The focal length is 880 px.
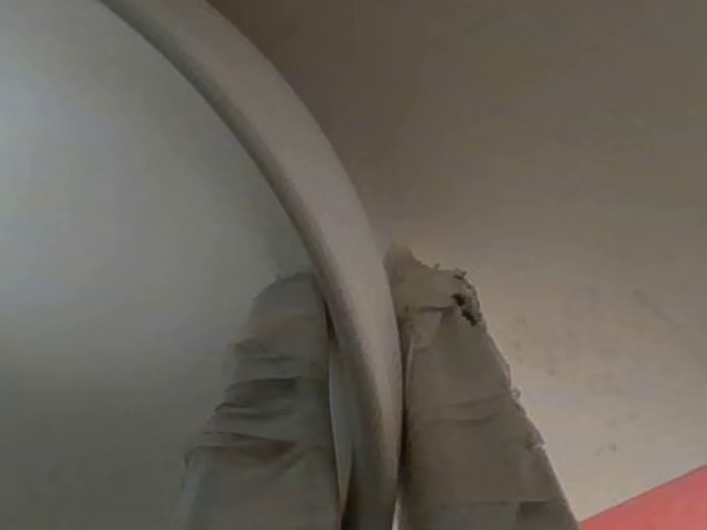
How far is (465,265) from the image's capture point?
0.117 metres

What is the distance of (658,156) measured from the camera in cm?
11.0

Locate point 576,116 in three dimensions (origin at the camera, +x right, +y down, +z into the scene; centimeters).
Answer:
(2.7, -1.8, 11.2)

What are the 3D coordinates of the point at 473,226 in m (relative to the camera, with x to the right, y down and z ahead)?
(0.015, -0.005, 0.115)

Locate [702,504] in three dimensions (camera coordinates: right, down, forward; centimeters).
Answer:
(4.8, 3.3, 12.3)

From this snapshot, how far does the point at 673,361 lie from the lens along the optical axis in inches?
4.55

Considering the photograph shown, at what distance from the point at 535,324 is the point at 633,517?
0.033 m

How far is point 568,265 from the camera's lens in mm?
114

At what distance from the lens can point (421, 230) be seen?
11.7 cm

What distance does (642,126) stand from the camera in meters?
0.110

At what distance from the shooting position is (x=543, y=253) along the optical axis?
114 millimetres

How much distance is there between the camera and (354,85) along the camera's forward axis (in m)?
0.120

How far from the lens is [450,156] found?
0.381 ft
